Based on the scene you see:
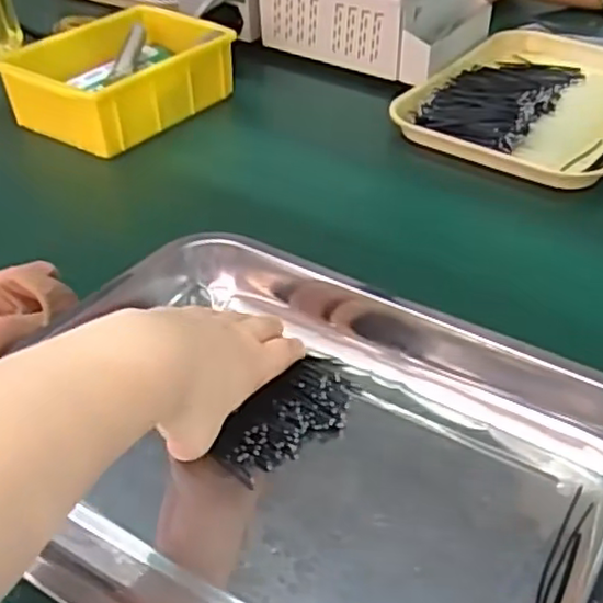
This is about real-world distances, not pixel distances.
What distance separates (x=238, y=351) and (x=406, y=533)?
5.22 inches

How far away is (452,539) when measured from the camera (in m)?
0.372

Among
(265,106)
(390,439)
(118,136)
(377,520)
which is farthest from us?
(265,106)

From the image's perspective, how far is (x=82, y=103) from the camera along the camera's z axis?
0.673 meters

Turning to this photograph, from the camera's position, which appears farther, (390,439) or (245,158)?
(245,158)

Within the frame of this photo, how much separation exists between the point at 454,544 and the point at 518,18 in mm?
908

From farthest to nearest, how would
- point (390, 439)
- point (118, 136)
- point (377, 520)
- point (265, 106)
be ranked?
point (265, 106) → point (118, 136) → point (390, 439) → point (377, 520)

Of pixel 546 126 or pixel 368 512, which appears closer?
pixel 368 512

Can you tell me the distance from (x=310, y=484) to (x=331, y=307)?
15.3 centimetres

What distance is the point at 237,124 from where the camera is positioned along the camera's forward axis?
791 mm

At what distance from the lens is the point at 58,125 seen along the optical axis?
0.703 metres

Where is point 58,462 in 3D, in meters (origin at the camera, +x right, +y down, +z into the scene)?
(-0.085, 0.057, 0.266)

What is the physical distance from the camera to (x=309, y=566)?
0.363 meters

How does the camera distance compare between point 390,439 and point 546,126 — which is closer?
point 390,439

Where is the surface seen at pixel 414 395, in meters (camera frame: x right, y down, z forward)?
(0.072, 0.060, 0.461)

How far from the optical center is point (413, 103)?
75.5 cm

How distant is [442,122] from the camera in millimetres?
727

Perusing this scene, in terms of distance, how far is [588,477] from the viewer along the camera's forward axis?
1.331 ft

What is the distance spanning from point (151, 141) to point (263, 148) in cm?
10.7

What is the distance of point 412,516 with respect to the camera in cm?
38.5

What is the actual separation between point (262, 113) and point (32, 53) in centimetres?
22.2

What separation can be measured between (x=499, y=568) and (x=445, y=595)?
32mm

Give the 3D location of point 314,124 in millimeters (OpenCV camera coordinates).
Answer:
(15, -180, 783)
